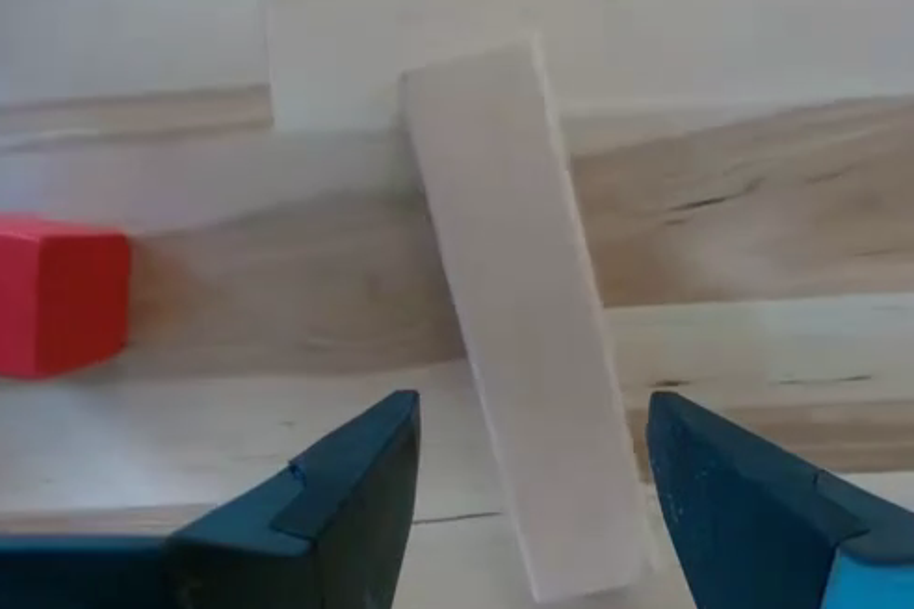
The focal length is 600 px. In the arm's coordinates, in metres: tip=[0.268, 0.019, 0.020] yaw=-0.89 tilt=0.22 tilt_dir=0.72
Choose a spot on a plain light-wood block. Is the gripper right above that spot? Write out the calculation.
Plain light-wood block: pixel (487, 138)
Where the gripper would land: (534, 381)
Gap right in the picture ≈ -0.011 m
Gap up in the picture ≈ 0.055 m
Picture right, in the arm's axes = (cos(yaw), sin(yaw)) = (cos(-0.89), sin(-0.89)) = (0.629, -0.777)
Picture up, in the arm's axes = (-sin(yaw), cos(yaw)) = (0.777, 0.629)
Move = gap right × picture right + gap up × picture up = -0.011 × (0.629, -0.777) + 0.055 × (0.777, 0.629) = (0.036, 0.043) m
Target = tip + move = (0.268, 0.019) + (0.036, 0.043) = (0.304, 0.062) m
Length of the move = √(0.036² + 0.043²) = 0.056 m
Lined up (within 0.02 m)? 0.056 ≥ 0.02, so no
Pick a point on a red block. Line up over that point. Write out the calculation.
Red block: pixel (8, 281)
Where the gripper would land: (534, 381)
Gap right in the picture ≈ -0.105 m
Gap up in the picture ≈ 0.026 m
Picture right, in the arm's axes = (cos(yaw), sin(yaw)) = (cos(-0.89), sin(-0.89)) = (0.629, -0.777)
Picture up, in the arm's axes = (-sin(yaw), cos(yaw)) = (0.777, 0.629)
Move = gap right × picture right + gap up × picture up = -0.105 × (0.629, -0.777) + 0.026 × (0.777, 0.629) = (-0.046, 0.098) m
Target = tip + move = (0.268, 0.019) + (-0.046, 0.098) = (0.222, 0.117) m
Length of the move = √((-0.046)² + 0.098²) = 0.108 m
Lined up before moving (within 0.02 m)? 0.108 ≥ 0.02, so no
